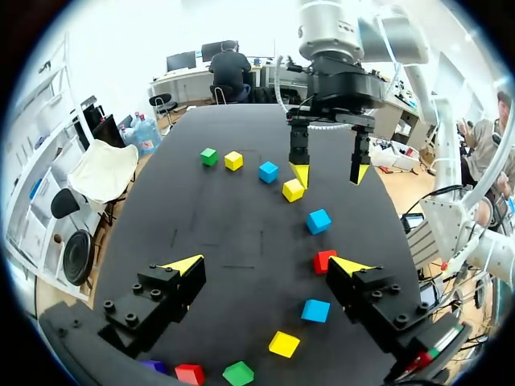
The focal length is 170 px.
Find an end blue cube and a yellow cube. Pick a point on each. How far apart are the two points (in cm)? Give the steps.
End blue cube: at (269, 172), depth ≈ 35.1 cm
Yellow cube: at (233, 158), depth ≈ 37.6 cm
Offset in the image plane ≈ 8.8 cm
Depth offset = 37.6 - 35.1 = 2.5 cm
Total distance = sqrt(offset in the image plane^2 + depth offset^2) = sqrt(8.8^2 + 2.5^2) = 9.1 cm
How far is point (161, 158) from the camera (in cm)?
42.6
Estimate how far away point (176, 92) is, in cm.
251.7
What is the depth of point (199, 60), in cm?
200.6
